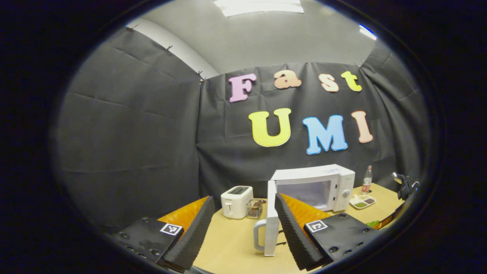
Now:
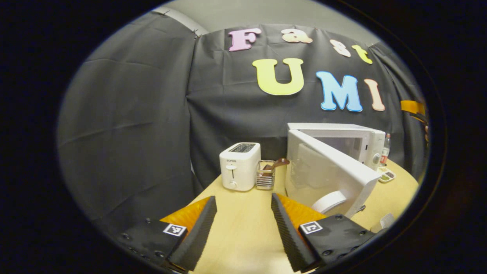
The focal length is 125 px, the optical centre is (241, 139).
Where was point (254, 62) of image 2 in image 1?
[250, 116]
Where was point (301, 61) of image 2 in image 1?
[289, 110]
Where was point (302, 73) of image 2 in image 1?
[290, 123]
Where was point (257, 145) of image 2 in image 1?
[250, 188]
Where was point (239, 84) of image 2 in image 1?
[238, 137]
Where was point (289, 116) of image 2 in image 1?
[279, 163]
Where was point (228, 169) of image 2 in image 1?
[226, 204]
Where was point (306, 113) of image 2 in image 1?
[293, 159]
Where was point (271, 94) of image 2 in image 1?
[264, 146]
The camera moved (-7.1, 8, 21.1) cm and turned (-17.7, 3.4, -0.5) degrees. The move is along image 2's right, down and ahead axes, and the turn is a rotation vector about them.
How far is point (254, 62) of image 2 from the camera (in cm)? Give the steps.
Match in image 1: (250, 116)
Lens distortion: too large to triangulate
Depth ~ 73.0 cm
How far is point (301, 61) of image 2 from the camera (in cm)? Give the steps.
Match in image 1: (289, 110)
Lens distortion: too large to triangulate
Depth ~ 64.3 cm
